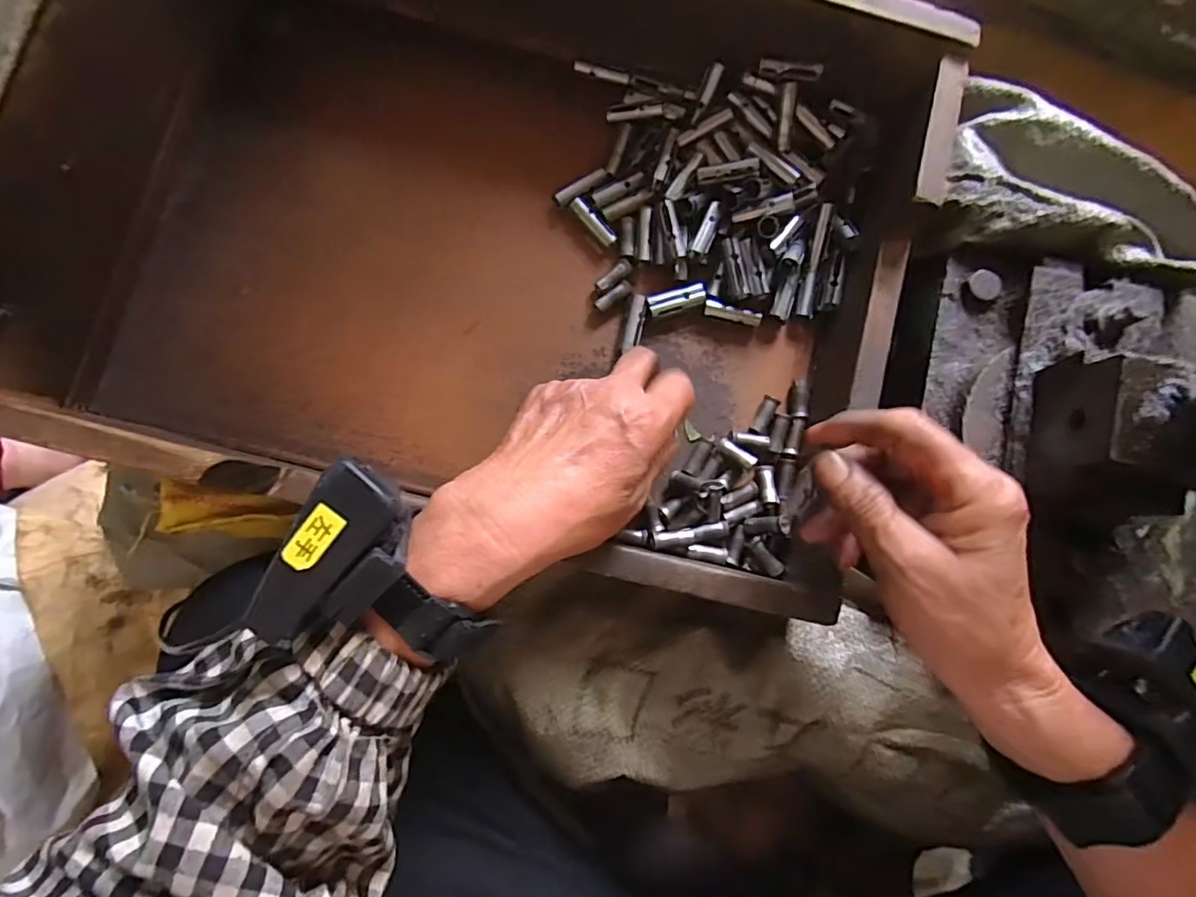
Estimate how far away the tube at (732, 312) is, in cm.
35.9
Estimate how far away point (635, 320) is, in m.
0.350
